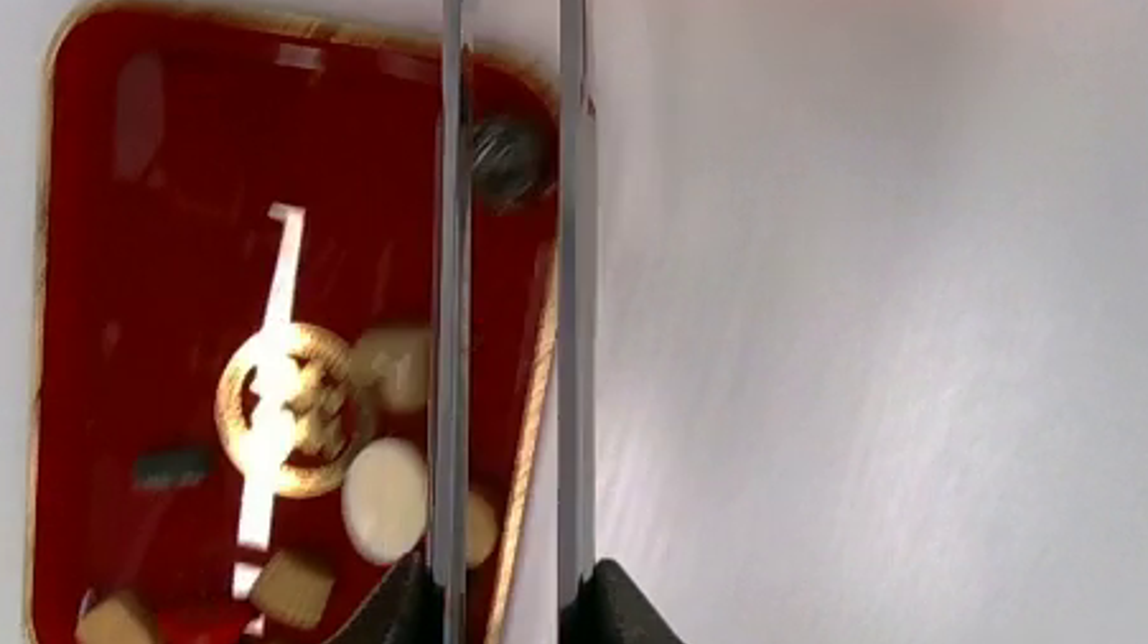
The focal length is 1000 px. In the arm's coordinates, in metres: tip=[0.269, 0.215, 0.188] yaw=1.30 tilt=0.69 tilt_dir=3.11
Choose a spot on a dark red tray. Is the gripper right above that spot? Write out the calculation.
Dark red tray: pixel (199, 123)
Where the gripper would land: (623, 407)
Offset right in the image: about -0.134 m
Offset up in the image: about 0.086 m
Image right, in the arm's axes = (cos(yaw), sin(yaw)) = (cos(1.30), sin(1.30)) = (0.267, 0.964)
Image up, in the arm's axes = (-sin(yaw), cos(yaw)) = (-0.964, 0.267)
Move = offset right * image right + offset up * image up = -0.134 * (0.267, 0.964) + 0.086 * (-0.964, 0.267) = (-0.119, -0.106) m
Target = tip + move = (0.269, 0.215) + (-0.119, -0.106) = (0.150, 0.109) m
Length of the move = sqrt((-0.119)^2 + (-0.106)^2) = 0.159 m
Lined up (within 0.02 m)? 0.159 >= 0.02, so no
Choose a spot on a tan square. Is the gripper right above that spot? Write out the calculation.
Tan square: pixel (120, 637)
Where the gripper would land: (623, 407)
Offset right in the image: about -0.175 m
Offset up in the image: about -0.087 m
Image right, in the arm's axes = (cos(yaw), sin(yaw)) = (cos(1.30), sin(1.30)) = (0.267, 0.964)
Image up, in the arm's axes = (-sin(yaw), cos(yaw)) = (-0.964, 0.267)
Move = offset right * image right + offset up * image up = -0.175 * (0.267, 0.964) + (-0.087) * (-0.964, 0.267) = (0.037, -0.192) m
Target = tip + move = (0.269, 0.215) + (0.037, -0.192) = (0.306, 0.023) m
Length of the move = sqrt(0.037^2 + (-0.192)^2) = 0.196 m
Lined up (within 0.02 m)? 0.196 >= 0.02, so no
